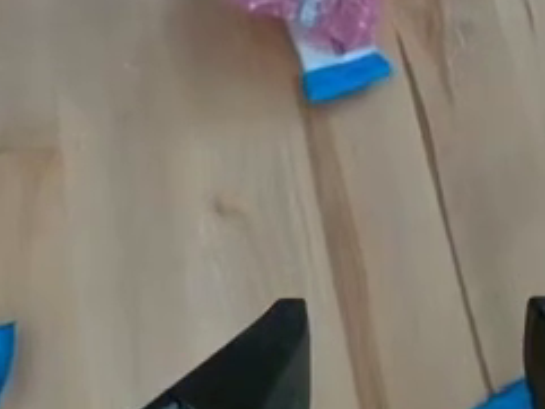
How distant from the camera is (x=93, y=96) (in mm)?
285

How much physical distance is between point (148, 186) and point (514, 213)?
0.440ft

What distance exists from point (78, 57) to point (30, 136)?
3.5cm

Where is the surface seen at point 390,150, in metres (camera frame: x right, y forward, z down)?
(0.045, 0.274, -0.020)

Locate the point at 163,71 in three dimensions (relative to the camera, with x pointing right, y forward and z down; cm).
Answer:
(-4.0, 28.7, -5.0)

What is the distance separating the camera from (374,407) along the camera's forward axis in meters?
0.25

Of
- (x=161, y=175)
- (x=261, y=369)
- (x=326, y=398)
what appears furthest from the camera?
(x=161, y=175)

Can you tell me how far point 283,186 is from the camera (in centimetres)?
27.1

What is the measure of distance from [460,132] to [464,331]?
0.08m

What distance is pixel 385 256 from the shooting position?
0.26 m

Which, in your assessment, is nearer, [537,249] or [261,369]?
[261,369]

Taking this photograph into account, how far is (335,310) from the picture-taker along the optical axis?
25.7cm

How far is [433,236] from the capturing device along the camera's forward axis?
0.26 meters

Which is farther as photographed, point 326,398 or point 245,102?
point 245,102

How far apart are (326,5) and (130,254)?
11.6cm

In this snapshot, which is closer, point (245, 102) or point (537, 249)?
point (537, 249)

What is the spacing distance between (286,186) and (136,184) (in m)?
0.05

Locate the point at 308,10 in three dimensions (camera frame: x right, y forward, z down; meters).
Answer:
(0.014, 0.277, -0.073)

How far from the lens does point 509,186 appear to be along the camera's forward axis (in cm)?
26.8

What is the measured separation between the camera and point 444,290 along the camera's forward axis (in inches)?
10.11

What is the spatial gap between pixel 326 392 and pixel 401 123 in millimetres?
103

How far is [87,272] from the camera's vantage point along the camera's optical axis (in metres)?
0.26

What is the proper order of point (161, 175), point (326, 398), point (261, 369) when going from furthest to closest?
1. point (161, 175)
2. point (326, 398)
3. point (261, 369)
